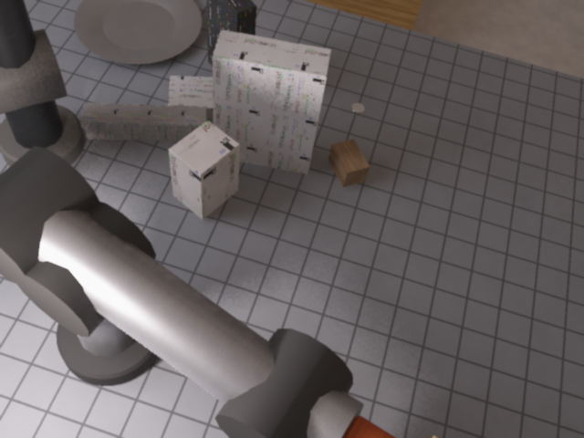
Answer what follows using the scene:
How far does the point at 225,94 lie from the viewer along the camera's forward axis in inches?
35.78

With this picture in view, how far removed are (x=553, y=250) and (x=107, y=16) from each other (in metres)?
0.883

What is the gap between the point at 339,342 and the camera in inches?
34.57

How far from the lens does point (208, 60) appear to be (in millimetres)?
1145

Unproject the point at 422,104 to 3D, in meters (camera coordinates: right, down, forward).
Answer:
(0.235, -0.205, 1.143)

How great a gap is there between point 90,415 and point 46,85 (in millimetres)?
439

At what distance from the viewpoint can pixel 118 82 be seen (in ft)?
3.614

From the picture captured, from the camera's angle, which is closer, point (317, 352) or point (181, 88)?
point (317, 352)

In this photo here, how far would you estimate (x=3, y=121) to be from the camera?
98.7 cm

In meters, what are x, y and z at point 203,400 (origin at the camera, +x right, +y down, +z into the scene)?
(-0.114, 0.232, 0.817)

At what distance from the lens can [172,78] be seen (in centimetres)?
108.0

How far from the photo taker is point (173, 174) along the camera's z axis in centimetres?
93.2

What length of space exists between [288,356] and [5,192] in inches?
12.66

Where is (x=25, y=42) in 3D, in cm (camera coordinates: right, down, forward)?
(-34.6, -22.9, 82.5)

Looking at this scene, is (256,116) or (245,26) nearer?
(256,116)

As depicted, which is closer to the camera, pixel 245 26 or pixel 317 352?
pixel 317 352

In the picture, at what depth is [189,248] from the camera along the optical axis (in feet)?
3.072

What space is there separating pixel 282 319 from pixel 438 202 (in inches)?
13.02

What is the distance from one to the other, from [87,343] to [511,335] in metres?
0.578

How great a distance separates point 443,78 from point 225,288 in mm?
592

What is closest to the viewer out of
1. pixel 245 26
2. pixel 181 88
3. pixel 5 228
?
pixel 5 228

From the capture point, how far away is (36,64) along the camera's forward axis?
846 millimetres

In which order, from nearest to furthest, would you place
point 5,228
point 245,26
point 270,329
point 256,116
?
point 5,228 → point 270,329 → point 256,116 → point 245,26
